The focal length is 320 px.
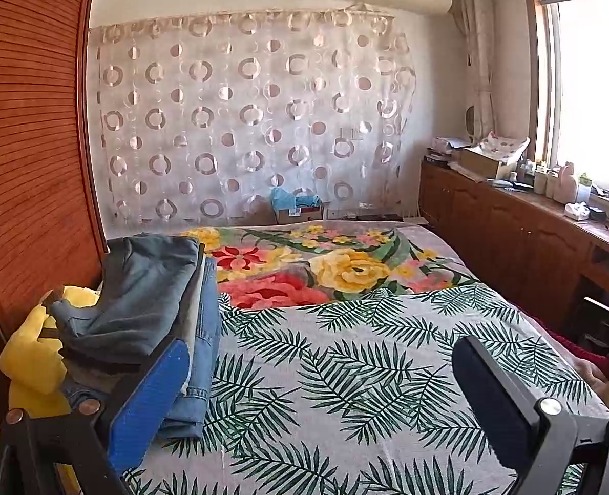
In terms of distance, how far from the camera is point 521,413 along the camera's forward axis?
6.1 centimetres

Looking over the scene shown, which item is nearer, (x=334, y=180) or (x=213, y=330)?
(x=213, y=330)

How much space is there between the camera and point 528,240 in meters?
1.322

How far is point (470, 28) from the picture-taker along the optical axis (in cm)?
162.9

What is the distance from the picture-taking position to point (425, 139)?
2.159 m

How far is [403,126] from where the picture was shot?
2096mm

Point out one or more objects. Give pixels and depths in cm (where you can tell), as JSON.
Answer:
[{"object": "bed", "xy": [358, 400], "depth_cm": 34.5}, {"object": "slatted wooden wardrobe", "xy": [20, 164]}, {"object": "plush floral blanket", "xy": [328, 267], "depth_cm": 120.6}, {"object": "yellow plush toy", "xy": [33, 359]}]

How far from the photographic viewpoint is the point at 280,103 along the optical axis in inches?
75.77

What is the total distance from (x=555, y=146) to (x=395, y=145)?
1.155m

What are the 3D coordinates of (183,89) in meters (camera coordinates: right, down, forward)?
(-0.793, -1.019, 1.768)

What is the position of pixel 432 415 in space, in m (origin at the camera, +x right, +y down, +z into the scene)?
(0.148, 0.197, 0.313)

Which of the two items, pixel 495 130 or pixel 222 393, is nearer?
pixel 222 393

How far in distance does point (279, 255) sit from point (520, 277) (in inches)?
49.17

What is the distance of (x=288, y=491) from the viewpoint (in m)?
0.238

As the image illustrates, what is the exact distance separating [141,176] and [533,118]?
2610mm

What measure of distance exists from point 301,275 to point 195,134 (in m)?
1.322

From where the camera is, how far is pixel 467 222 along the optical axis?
5.917ft

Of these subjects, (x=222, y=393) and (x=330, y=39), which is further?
(x=330, y=39)
